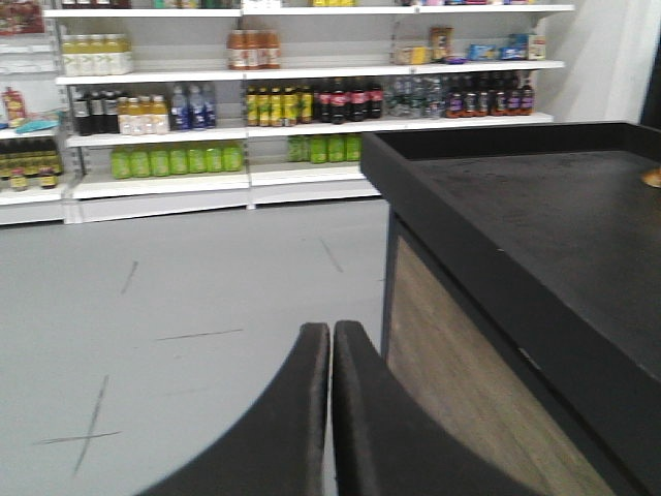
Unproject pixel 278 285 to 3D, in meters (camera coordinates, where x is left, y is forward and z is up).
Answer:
(0.201, 2.053, -0.215)

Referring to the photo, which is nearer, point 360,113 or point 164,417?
point 164,417

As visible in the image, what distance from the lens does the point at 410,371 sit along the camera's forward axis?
1208 mm

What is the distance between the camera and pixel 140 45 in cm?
273.8

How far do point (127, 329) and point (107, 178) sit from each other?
4.382ft

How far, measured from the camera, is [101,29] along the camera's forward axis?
2.64 m

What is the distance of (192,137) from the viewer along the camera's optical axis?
2676mm

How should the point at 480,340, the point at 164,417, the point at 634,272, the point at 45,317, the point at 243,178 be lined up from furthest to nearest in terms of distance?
the point at 243,178, the point at 45,317, the point at 164,417, the point at 480,340, the point at 634,272

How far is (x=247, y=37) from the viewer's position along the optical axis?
2682 millimetres

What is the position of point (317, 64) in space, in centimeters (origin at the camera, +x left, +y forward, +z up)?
(6.2, 297.0, 97.0)

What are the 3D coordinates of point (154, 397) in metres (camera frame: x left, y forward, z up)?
(0.495, 1.470, -0.471)

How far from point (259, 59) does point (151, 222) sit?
1033 mm

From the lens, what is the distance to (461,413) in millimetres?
944

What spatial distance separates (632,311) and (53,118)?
2.74 m

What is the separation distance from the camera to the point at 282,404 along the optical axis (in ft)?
0.27

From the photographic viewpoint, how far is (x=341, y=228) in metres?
2.58

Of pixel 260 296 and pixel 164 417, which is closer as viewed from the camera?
pixel 164 417

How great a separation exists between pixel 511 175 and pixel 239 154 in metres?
2.01

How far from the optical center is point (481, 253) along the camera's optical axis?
68.3 centimetres

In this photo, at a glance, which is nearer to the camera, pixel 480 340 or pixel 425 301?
pixel 480 340

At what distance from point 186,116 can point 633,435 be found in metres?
2.60

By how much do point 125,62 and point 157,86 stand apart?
0.24m

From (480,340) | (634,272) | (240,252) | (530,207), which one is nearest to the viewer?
(634,272)
